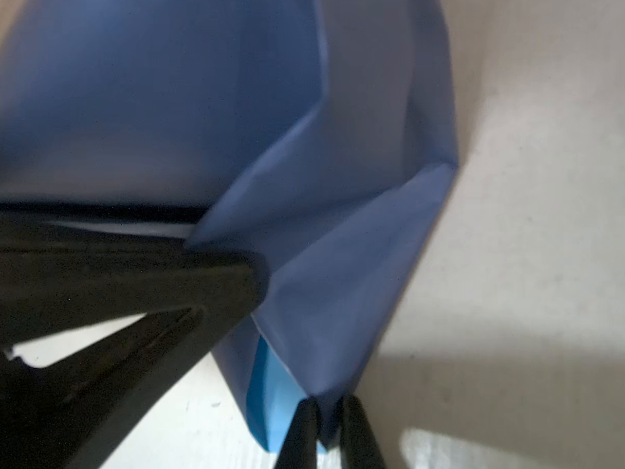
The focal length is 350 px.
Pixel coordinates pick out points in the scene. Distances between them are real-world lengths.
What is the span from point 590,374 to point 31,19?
123 millimetres

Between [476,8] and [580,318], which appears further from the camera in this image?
[476,8]

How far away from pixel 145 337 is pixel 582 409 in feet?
0.332

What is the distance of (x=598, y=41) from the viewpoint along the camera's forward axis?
7.6 centimetres

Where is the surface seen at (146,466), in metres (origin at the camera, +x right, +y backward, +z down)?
(-0.071, -0.156, 0.093)

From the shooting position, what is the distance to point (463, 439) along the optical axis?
0.083 m

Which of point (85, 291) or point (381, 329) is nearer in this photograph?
point (85, 291)

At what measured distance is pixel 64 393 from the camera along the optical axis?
0.089 m

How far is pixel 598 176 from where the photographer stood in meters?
0.072

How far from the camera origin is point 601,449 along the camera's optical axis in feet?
0.221

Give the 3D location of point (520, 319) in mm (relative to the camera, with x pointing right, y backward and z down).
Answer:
(49, -79, 18)

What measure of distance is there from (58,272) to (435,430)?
89 millimetres

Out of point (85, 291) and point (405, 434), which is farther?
point (405, 434)

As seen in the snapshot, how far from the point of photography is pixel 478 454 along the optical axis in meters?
0.080

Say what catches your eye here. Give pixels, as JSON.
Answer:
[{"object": "paper", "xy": [331, 293]}]

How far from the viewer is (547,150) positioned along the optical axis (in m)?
0.079

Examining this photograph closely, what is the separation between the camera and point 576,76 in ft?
0.254

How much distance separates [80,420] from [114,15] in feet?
0.263
